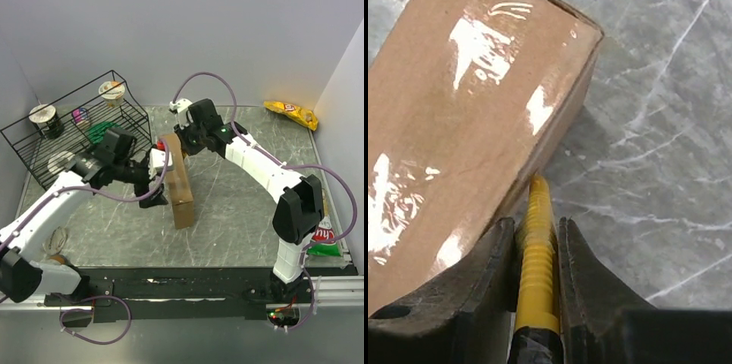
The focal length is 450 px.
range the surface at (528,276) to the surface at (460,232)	57 millimeters
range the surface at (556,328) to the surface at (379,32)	297 millimeters
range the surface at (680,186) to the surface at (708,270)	67 millimeters
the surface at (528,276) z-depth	109 millimeters
